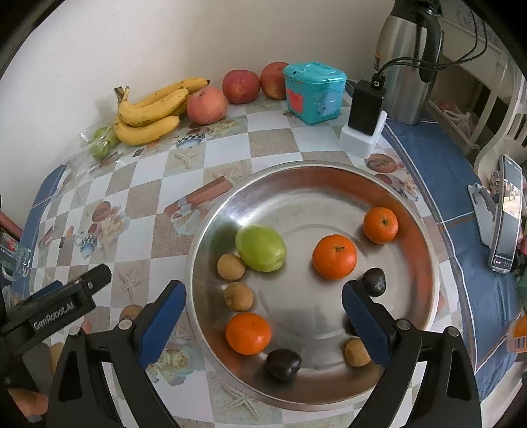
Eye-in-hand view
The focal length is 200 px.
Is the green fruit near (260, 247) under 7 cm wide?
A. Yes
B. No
A.
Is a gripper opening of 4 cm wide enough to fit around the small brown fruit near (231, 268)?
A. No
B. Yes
B.
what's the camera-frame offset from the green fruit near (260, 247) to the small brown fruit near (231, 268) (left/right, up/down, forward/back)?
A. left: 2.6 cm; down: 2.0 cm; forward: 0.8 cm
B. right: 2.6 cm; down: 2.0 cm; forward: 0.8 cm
A.
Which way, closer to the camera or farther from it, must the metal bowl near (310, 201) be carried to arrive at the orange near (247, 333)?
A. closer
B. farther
A.
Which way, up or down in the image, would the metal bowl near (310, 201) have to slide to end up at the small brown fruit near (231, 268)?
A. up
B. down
B.
